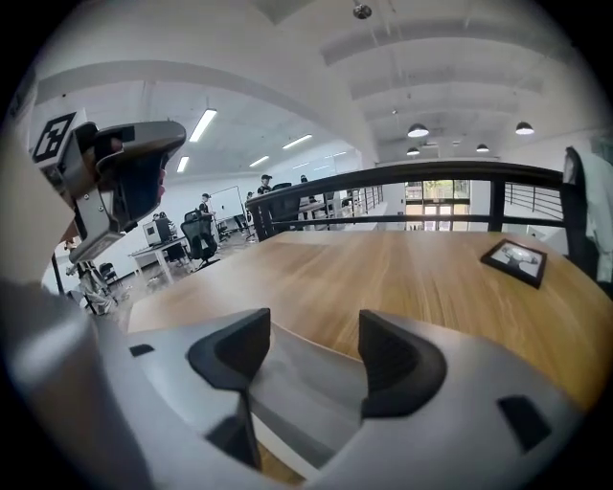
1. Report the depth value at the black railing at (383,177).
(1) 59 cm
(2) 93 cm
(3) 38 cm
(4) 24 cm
(1)
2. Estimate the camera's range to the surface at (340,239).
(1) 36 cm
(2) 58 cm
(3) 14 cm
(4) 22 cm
(2)
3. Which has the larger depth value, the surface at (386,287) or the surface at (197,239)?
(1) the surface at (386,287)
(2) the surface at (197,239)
(2)
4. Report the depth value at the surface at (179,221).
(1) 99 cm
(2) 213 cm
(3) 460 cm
(3)
